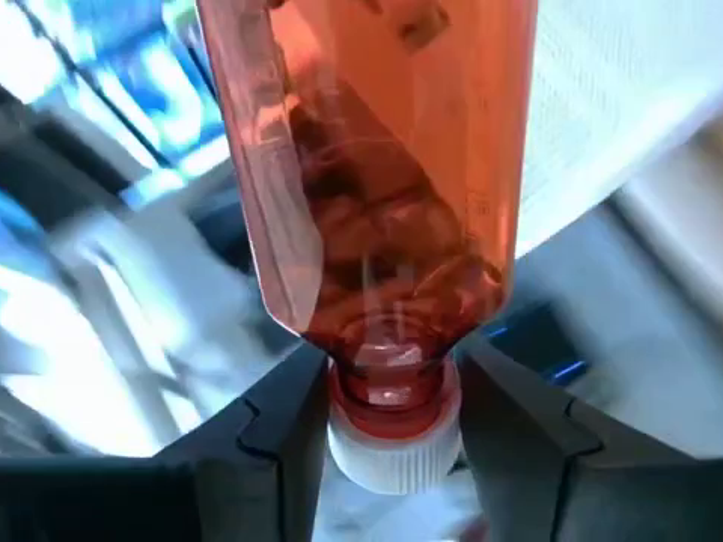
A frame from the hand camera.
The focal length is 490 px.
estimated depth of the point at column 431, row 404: 91 mm.
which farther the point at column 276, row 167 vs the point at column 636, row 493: The point at column 276, row 167.
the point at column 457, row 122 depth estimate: 69 mm.
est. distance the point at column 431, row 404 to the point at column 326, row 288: 31 mm.
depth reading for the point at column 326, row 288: 78 mm.
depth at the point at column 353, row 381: 88 mm.
